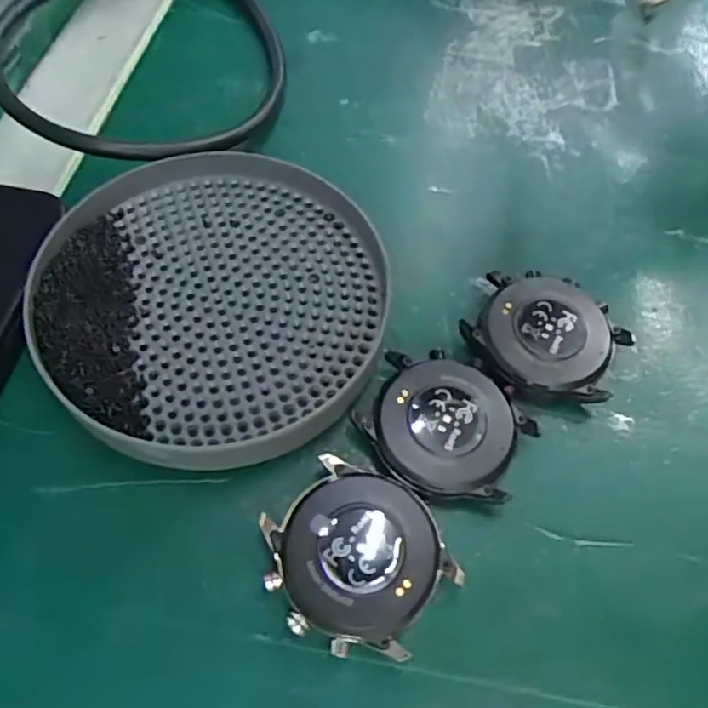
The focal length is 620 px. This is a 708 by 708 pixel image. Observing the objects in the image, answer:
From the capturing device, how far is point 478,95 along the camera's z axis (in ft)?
0.917

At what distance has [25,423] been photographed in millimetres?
194

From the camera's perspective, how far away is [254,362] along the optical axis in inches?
7.86

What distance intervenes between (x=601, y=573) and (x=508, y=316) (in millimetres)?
84

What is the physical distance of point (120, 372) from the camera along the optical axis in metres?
0.194

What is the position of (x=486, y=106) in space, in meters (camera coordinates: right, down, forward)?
(0.059, -0.110, 0.276)

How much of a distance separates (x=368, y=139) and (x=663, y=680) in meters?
0.214

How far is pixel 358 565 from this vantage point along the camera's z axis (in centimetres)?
16.7

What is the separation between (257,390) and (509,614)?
0.323 ft

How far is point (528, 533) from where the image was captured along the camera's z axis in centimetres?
18.4

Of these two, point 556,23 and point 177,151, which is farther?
point 556,23

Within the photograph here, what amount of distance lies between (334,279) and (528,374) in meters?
0.073

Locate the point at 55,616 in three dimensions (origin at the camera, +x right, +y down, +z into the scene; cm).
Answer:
(-8.2, 7.2, 17.0)

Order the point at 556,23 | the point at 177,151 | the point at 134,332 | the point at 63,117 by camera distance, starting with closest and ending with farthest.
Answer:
the point at 134,332 → the point at 177,151 → the point at 63,117 → the point at 556,23

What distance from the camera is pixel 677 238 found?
0.242 meters

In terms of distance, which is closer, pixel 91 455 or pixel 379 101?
pixel 91 455

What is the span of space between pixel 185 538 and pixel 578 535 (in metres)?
0.116

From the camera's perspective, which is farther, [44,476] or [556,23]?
[556,23]

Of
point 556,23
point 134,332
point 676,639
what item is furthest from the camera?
point 556,23

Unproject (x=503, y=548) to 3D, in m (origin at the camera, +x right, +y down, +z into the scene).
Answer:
(0.044, 0.057, 0.182)

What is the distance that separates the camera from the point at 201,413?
7.49 inches

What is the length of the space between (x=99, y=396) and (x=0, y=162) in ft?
0.428

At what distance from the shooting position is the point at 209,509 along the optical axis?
18.4cm
